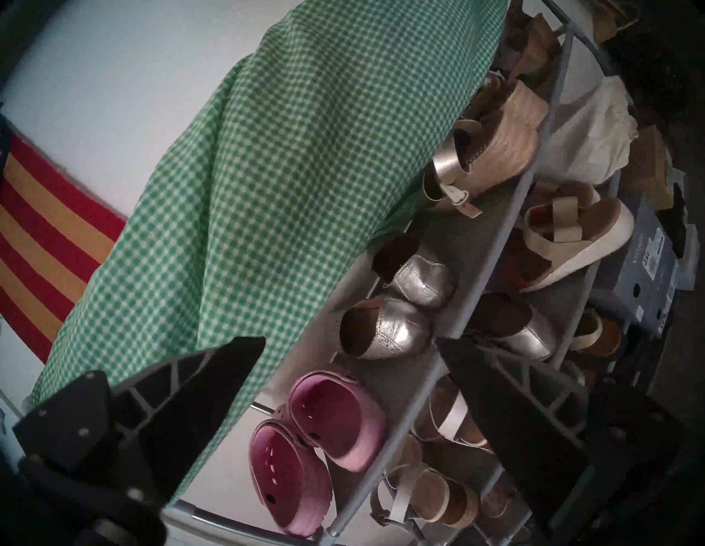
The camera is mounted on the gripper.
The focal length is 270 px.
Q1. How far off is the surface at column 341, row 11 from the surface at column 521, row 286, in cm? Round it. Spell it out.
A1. forty-three centimetres

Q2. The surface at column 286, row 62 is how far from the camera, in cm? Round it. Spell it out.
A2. seventeen centimetres

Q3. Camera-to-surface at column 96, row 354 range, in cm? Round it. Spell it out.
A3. fourteen centimetres

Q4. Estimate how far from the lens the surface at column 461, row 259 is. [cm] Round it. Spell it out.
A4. thirty-two centimetres

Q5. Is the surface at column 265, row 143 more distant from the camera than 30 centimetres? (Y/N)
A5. N

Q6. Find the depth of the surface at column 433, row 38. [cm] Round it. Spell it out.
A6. eighteen centimetres

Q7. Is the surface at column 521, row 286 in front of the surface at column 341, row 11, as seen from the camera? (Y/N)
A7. N

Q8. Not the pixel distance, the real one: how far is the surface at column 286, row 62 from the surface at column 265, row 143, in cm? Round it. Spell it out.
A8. seven centimetres

